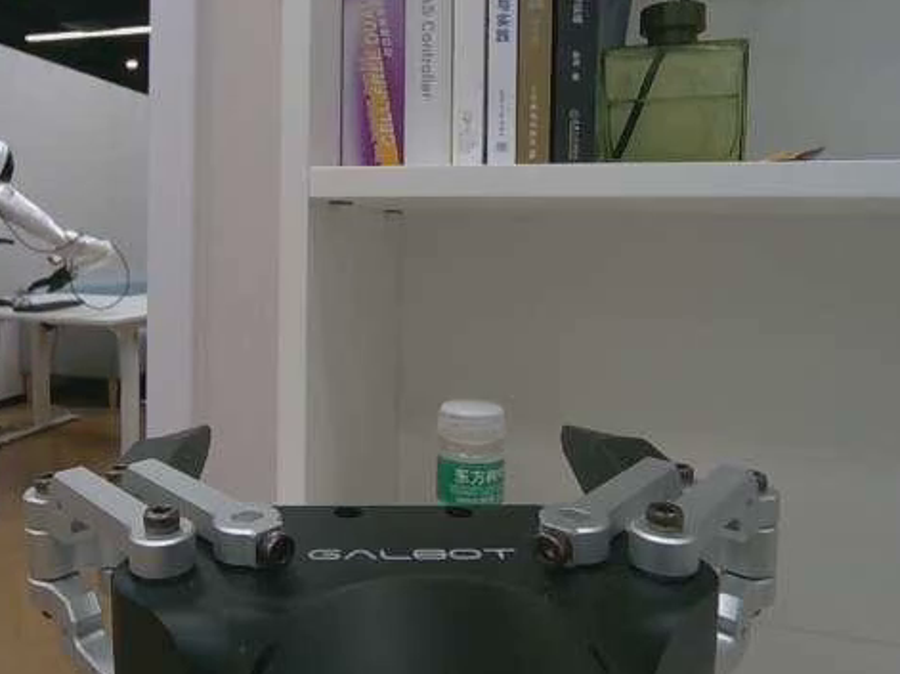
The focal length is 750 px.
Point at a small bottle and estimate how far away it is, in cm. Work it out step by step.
Pixel: (471, 428)
Edges: (440, 453), (503, 453)
Span in pixels = 503 - 440 = 63 px
Actual span ≈ 3.7 cm
Distance = focal length * actual span / span in pixels = 750 * 3.7 / 63 = 44.0 cm
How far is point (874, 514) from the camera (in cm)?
56.0
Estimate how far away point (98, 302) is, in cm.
313.7
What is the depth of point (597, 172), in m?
0.388
